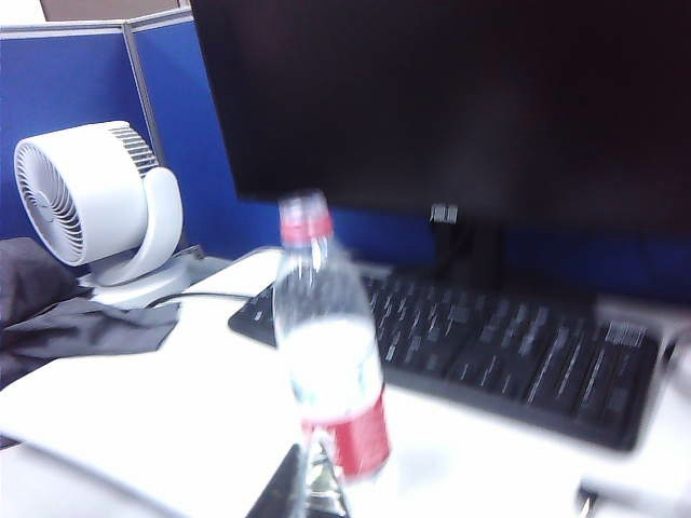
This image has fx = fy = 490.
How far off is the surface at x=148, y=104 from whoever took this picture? about 37 inches
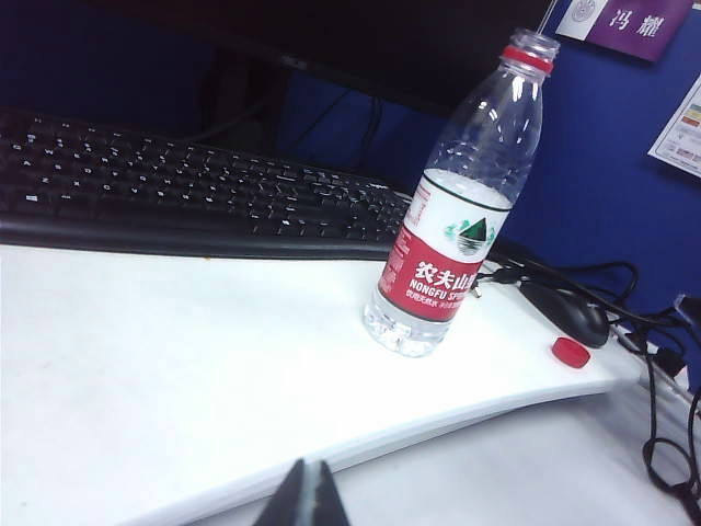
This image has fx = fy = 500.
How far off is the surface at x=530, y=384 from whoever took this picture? about 16 inches
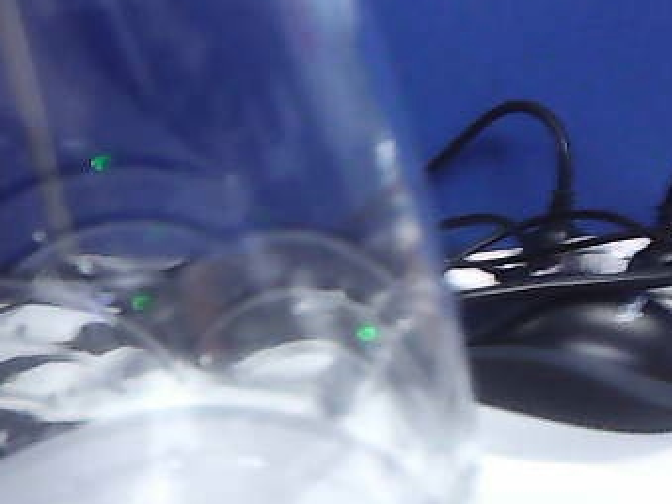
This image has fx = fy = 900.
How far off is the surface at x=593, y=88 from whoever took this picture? about 19 inches
